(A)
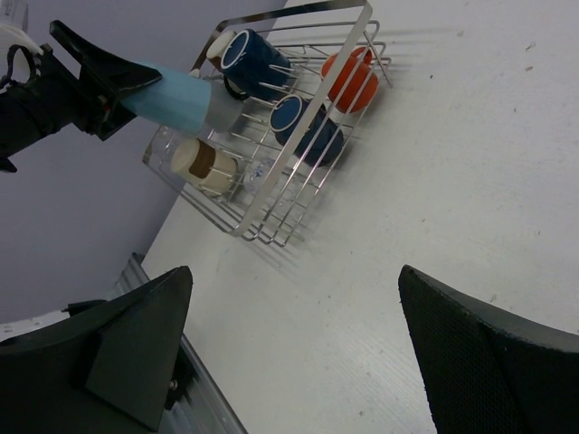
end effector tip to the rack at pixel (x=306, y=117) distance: 10.3 inches
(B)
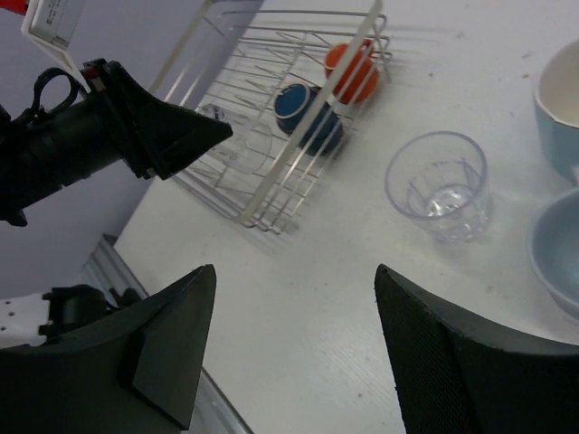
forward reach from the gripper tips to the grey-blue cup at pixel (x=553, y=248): 2.5 inches
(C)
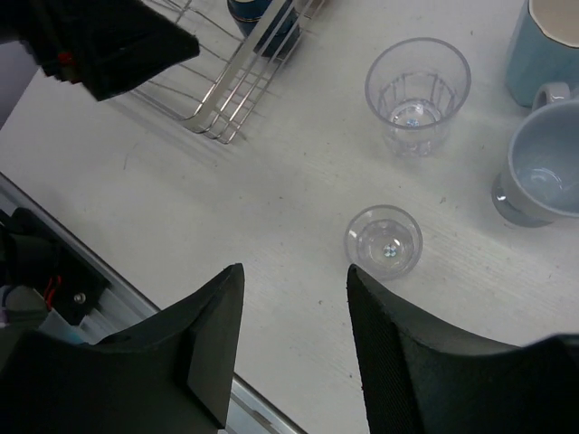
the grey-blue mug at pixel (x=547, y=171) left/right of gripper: right
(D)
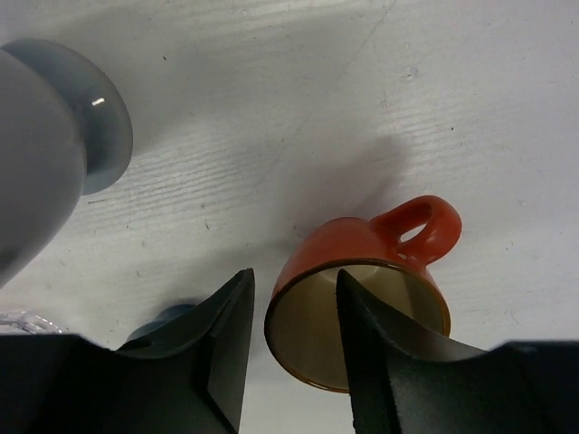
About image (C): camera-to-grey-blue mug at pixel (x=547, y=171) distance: 12.2 inches
